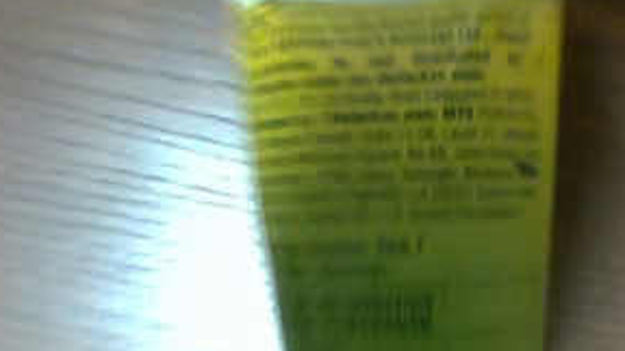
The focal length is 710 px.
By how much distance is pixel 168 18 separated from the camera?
0.458 ft

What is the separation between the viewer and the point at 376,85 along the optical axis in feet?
0.29

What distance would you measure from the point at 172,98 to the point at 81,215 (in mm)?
34

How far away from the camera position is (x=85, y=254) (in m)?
0.16

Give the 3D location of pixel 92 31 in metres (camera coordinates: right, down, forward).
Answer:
(-0.041, -0.027, 0.143)

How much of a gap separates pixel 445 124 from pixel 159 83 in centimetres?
7.6

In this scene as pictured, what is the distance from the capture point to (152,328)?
16.3 centimetres

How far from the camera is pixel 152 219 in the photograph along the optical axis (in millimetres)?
154

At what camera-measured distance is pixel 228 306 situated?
0.516ft

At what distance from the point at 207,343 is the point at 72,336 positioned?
3.2cm

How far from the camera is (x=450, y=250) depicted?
0.08m

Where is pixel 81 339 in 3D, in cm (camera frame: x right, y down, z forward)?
(-5.2, 3.8, 16.7)

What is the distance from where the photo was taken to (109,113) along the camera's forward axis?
0.485 feet

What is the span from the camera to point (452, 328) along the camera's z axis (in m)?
0.08

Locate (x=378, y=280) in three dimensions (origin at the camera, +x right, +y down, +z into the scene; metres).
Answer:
(0.008, 0.012, 0.080)

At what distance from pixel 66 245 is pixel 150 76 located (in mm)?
44
